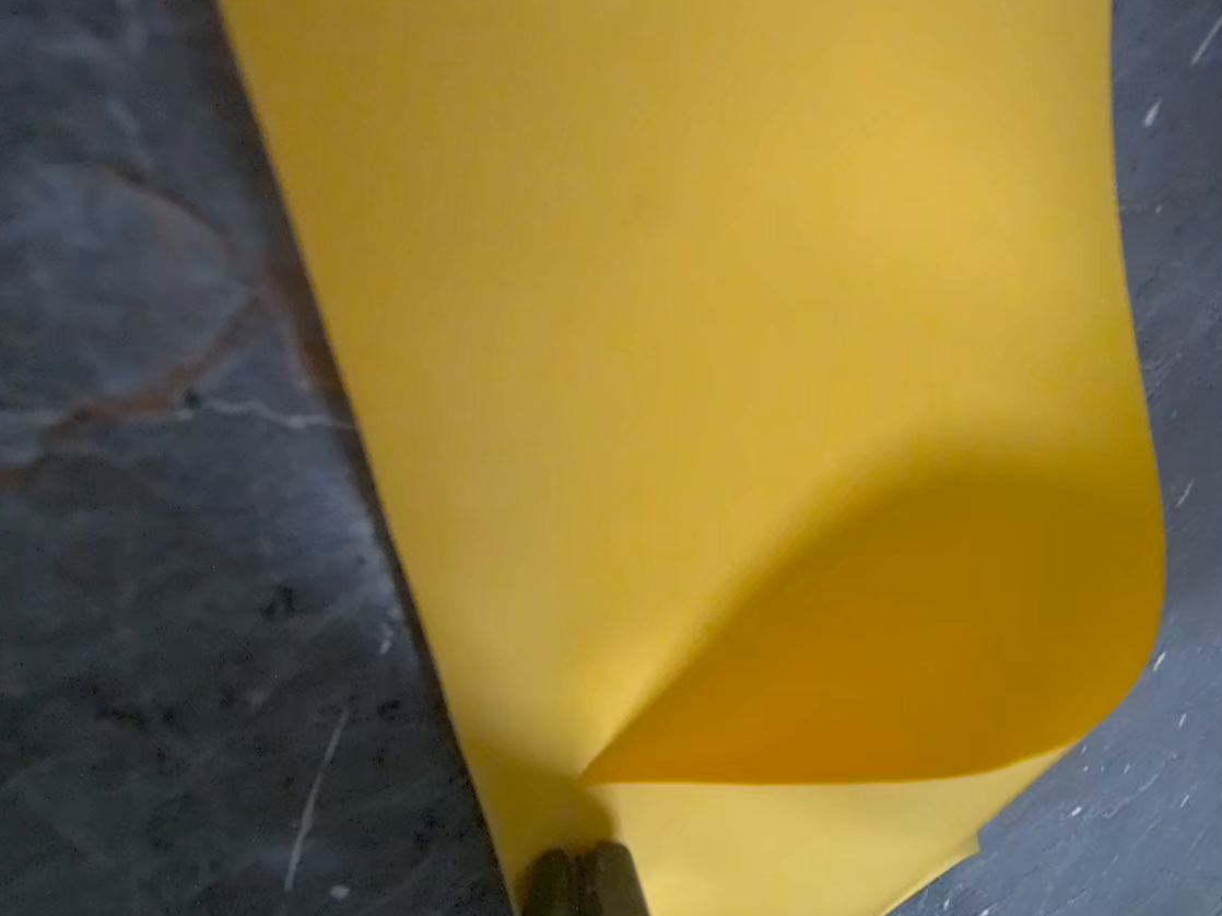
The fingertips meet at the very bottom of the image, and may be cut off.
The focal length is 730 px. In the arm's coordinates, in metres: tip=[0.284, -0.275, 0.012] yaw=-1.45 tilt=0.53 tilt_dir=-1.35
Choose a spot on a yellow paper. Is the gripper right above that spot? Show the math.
Yellow paper: pixel (691, 122)
Going straight down, the gripper lands at: (562, 881)
Offset right in the picture ≈ 0.011 m
Offset up in the picture ≈ 0.085 m
Picture right, in the arm's axes = (cos(yaw), sin(yaw)) = (cos(-1.45), sin(-1.45)) = (0.121, -0.993)
Picture up, in the arm's axes = (-sin(yaw), cos(yaw)) = (0.993, 0.121)
Move = offset right × picture right + offset up × picture up = 0.011 × (0.121, -0.993) + 0.085 × (0.993, 0.121) = (0.086, -0.001) m
Target = tip + move = (0.284, -0.275) + (0.086, -0.001) = (0.370, -0.276) m
Distance to move = √(0.086² + (-0.001)²) = 0.086 m
Lined up (within 0.02 m)? 0.086 ≥ 0.02, so no
